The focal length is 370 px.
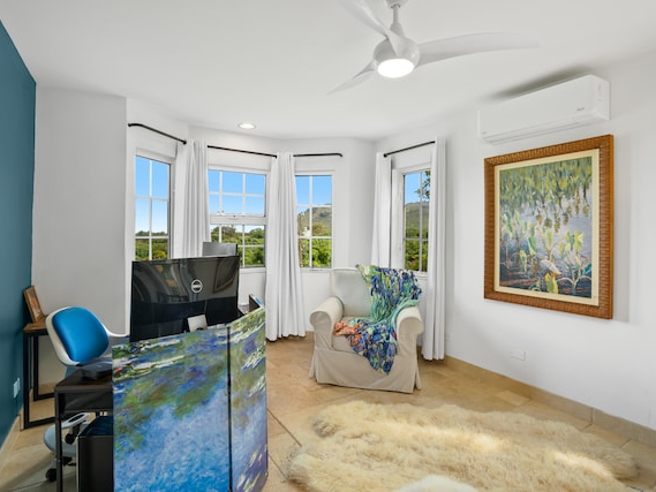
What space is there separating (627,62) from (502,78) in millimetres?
759

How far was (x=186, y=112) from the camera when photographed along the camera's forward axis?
363 cm

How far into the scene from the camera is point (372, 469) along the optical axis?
82.4 inches

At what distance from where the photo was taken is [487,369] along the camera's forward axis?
11.3 feet

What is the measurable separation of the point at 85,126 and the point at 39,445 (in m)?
2.40

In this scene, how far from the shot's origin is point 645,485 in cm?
206

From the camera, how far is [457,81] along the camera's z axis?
2.91 m

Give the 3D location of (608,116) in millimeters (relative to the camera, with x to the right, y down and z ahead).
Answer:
(1941, -897, 2638)

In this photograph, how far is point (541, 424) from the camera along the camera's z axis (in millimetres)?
2615

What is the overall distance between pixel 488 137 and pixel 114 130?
321 centimetres

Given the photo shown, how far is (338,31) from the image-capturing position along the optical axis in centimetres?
219

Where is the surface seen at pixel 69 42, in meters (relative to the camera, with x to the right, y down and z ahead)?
(-1.63, -1.29, 2.29)

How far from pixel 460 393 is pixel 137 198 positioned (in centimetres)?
345

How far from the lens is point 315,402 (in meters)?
2.96

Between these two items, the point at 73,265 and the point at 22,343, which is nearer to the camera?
the point at 22,343

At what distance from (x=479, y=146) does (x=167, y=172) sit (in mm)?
3150

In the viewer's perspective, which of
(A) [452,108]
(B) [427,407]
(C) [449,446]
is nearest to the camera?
(C) [449,446]

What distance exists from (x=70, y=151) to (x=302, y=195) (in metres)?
2.54

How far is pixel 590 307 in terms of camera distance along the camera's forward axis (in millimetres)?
2729

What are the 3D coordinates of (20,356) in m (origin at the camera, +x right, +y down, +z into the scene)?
(-2.14, 0.77, 2.52)

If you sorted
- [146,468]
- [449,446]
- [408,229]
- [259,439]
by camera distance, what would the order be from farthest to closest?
1. [408,229]
2. [449,446]
3. [259,439]
4. [146,468]

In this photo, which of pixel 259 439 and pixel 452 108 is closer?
pixel 259 439

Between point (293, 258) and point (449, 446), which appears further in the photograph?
point (293, 258)
